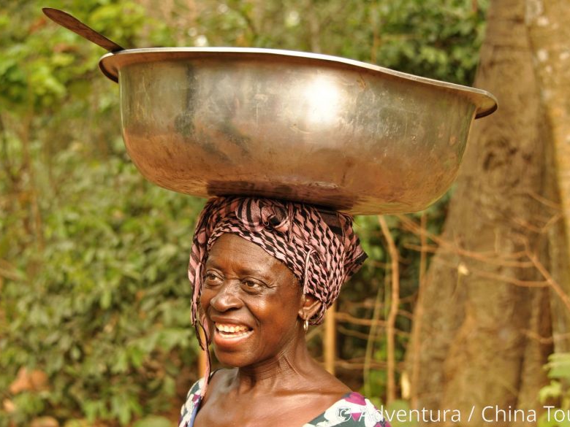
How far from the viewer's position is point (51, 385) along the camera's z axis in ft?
16.1

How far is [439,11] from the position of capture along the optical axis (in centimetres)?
557

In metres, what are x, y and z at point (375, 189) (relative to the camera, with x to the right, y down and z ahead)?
(0.20, -0.05, 1.64)

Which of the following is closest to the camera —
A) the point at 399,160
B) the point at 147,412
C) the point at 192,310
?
the point at 399,160

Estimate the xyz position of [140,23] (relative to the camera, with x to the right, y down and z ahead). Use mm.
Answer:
(-915, -1205, 4813)

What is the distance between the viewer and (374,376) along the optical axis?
17.4ft

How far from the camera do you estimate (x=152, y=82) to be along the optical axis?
1.58 metres

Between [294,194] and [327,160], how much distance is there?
19 cm

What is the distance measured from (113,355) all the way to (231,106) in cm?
348

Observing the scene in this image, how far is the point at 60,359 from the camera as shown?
15.5ft

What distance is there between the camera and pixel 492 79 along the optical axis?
13.5ft

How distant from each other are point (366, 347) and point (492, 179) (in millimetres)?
2303

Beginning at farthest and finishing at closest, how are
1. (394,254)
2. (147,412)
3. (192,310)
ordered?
(147,412), (394,254), (192,310)

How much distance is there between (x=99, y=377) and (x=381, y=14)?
3207mm

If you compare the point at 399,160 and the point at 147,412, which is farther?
the point at 147,412

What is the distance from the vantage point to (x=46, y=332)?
4.82m

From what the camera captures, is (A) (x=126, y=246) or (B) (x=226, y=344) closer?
(B) (x=226, y=344)

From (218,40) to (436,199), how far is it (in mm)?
4049

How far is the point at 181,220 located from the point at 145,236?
0.25 metres

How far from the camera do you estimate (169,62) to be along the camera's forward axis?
153cm

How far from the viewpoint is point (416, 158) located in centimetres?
160

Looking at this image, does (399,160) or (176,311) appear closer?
(399,160)

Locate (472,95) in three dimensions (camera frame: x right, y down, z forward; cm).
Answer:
(40, -25, 163)
